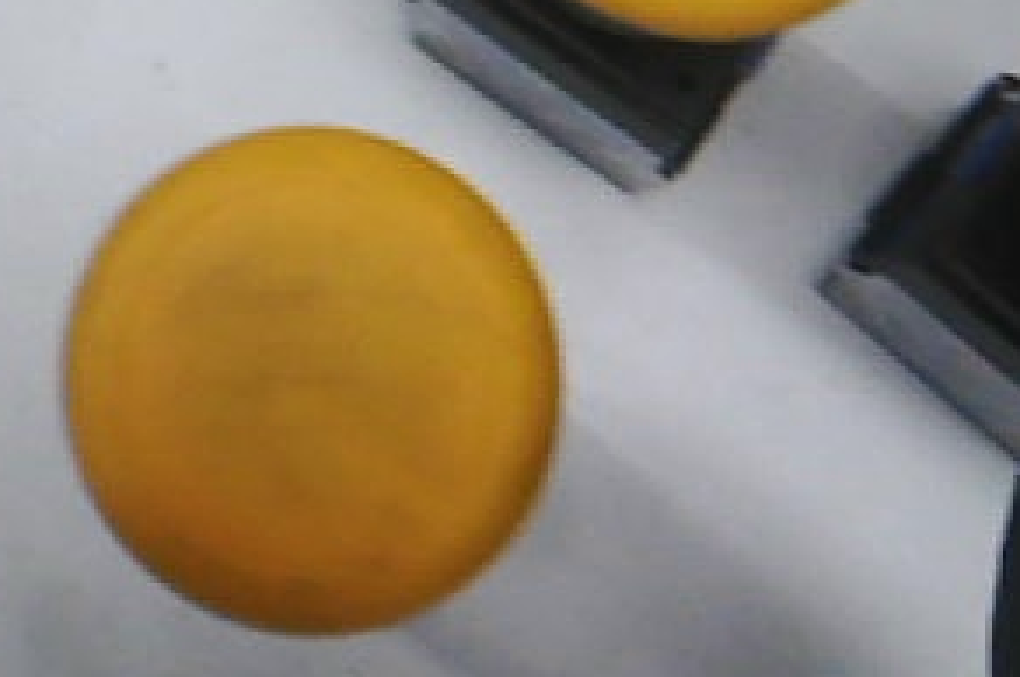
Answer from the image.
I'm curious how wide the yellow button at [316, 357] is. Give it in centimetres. 3.7 centimetres
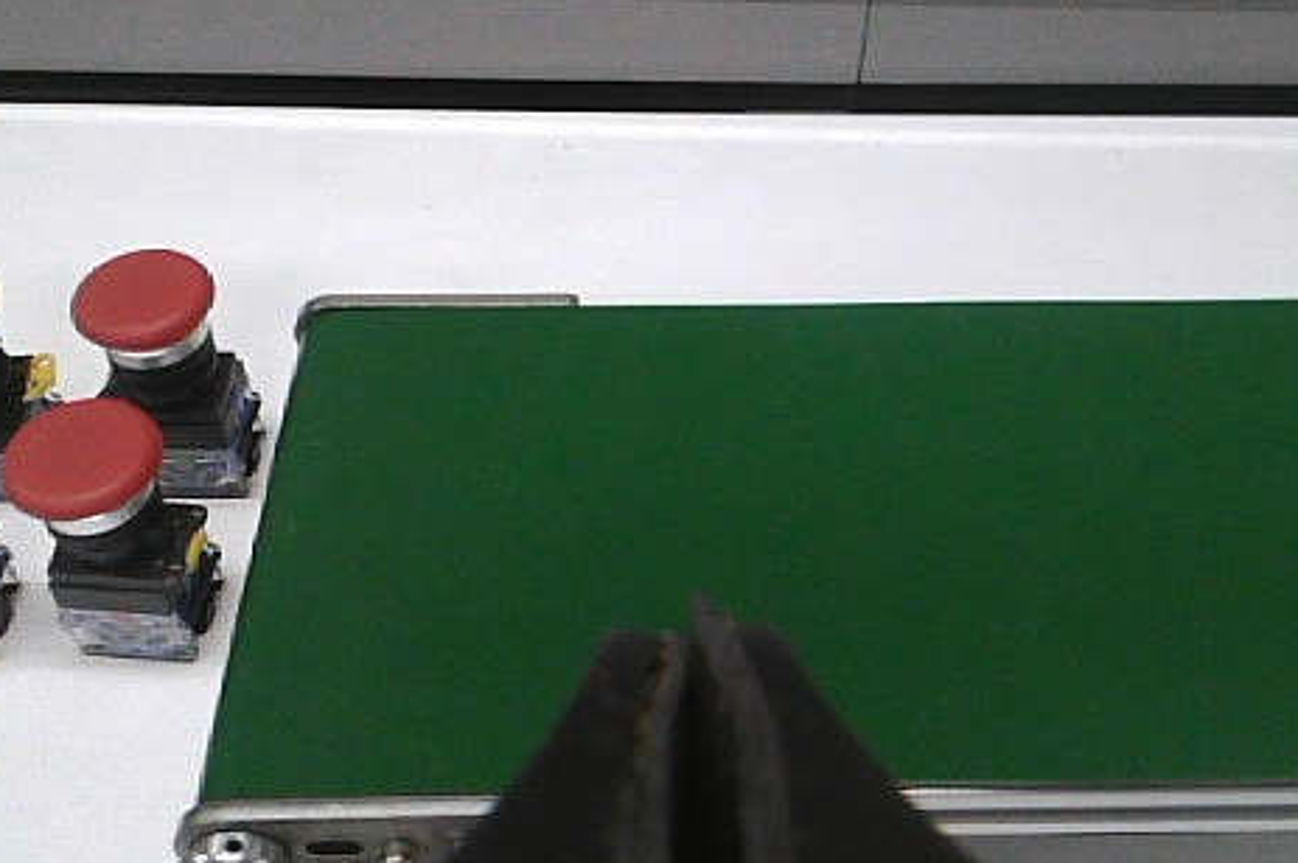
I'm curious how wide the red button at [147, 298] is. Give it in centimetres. 3.7 centimetres
